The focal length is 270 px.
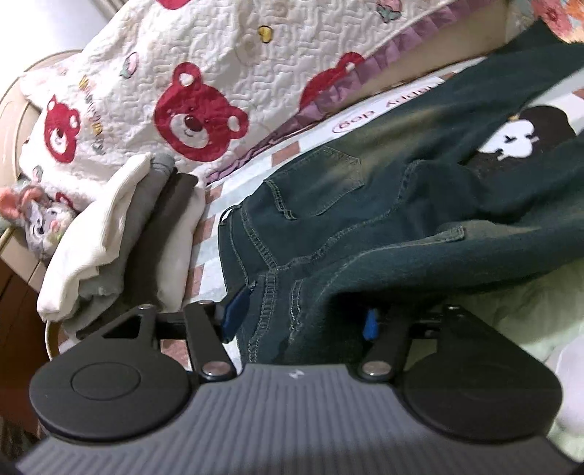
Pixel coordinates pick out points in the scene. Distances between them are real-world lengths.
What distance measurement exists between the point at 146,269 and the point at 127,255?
4.0cm

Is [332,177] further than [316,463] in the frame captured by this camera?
Yes

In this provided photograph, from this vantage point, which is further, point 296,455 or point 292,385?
point 292,385

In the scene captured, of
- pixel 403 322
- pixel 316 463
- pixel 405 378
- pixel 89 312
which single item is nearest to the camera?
pixel 316 463

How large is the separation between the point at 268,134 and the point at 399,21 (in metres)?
0.41

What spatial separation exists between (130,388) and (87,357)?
2.0 centimetres

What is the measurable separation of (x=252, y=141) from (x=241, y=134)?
0.03m

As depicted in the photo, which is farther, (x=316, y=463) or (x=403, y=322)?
(x=403, y=322)

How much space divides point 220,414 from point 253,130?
663 millimetres

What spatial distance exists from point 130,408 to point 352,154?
436 millimetres

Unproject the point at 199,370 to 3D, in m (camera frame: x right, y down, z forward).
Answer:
(-0.025, 0.035, 0.062)

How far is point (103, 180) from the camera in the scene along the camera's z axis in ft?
2.17

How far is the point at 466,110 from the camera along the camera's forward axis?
0.35 meters

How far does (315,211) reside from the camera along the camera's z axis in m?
0.38

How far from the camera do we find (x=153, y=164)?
1.580ft

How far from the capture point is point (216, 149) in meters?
0.67

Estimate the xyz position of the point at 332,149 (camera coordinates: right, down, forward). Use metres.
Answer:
(0.063, -0.143, 0.448)

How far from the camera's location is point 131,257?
35.7cm

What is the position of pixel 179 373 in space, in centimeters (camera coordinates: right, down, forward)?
(-2.9, 3.5, 5.7)

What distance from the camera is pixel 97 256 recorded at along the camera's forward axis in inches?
10.51

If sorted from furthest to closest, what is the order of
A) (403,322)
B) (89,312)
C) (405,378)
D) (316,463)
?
(89,312) → (403,322) → (405,378) → (316,463)

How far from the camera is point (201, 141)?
65.1 centimetres

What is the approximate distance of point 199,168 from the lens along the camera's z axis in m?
0.70
